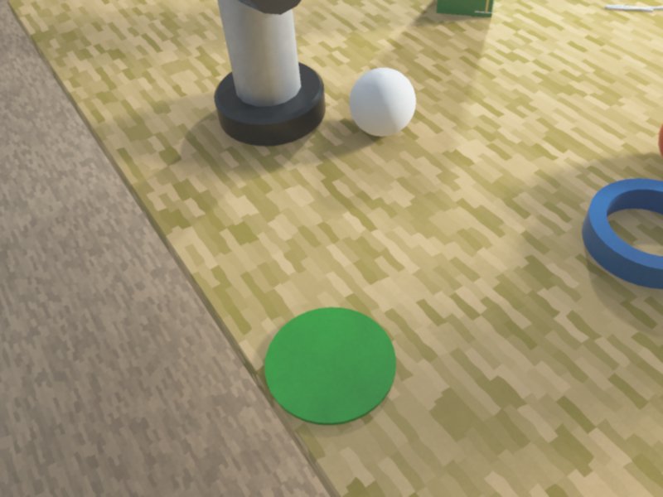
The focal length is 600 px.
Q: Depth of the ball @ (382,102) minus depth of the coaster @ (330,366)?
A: 12.8 cm
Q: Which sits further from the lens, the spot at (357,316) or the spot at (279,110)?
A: the spot at (279,110)
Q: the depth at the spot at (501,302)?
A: 48.0 cm
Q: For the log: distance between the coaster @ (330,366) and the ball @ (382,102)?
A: 26.5 cm
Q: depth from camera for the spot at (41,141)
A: 181.5 cm
